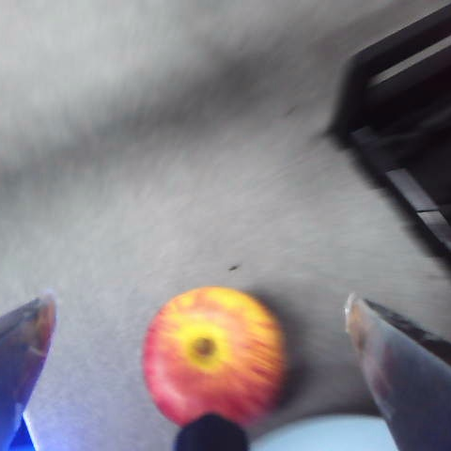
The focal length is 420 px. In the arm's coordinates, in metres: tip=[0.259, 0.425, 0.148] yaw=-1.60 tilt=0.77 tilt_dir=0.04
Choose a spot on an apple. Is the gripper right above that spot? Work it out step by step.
Apple: at (215, 353)
Where the gripper would land: (214, 344)
Offset right in the picture ~ 0.001 m
Offset up in the picture ~ -0.005 m
Picture right, in the arm's axes = (cos(yaw), sin(yaw)) = (cos(-1.60), sin(-1.60)) = (-0.029, -1.000)
Picture up, in the arm's axes = (-sin(yaw), cos(yaw)) = (1.000, -0.029)
Move = offset right * picture right + offset up * picture up = 0.001 * (-0.029, -1.000) + (-0.005) * (1.000, -0.029) = (-0.005, -0.001) m
Goal = tip + move = (0.259, 0.425) + (-0.005, -0.001) = (0.254, 0.424) m
Distance to move = sqrt((-0.005)**2 + (-0.001)**2) = 0.005 m
Lined up (within 0.02 m)? 0.005 < 0.02, so yes
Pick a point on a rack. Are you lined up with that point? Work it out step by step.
Rack: at (433, 141)
Where the gripper would land: (214, 344)
Offset right in the picture ~ 0.132 m
Offset up in the picture ~ 0.120 m
Picture right, in the arm's axes = (cos(yaw), sin(yaw)) = (cos(-1.60), sin(-1.60)) = (-0.029, -1.000)
Picture up, in the arm's axes = (-sin(yaw), cos(yaw)) = (1.000, -0.029)
Move = offset right * picture right + offset up * picture up = 0.132 * (-0.029, -1.000) + 0.120 * (1.000, -0.029) = (0.116, -0.135) m
Goal = tip + move = (0.259, 0.425) + (0.116, -0.135) = (0.375, 0.290) m
Distance to move = sqrt(0.116**2 + (-0.135)**2) = 0.178 m
Lined up (within 0.02 m)? 0.178 >= 0.02, so no
